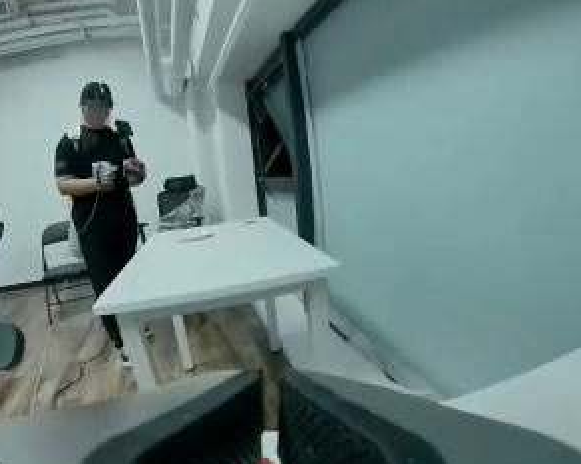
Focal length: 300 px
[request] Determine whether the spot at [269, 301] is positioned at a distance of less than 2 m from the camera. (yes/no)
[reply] yes
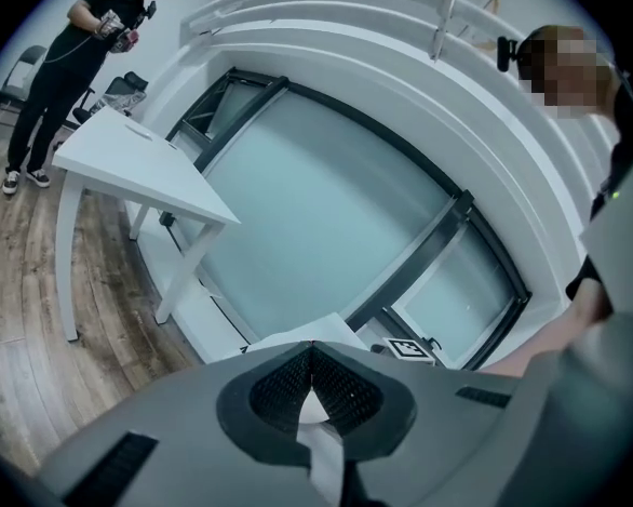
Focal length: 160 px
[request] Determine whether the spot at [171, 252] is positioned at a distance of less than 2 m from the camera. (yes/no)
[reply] yes
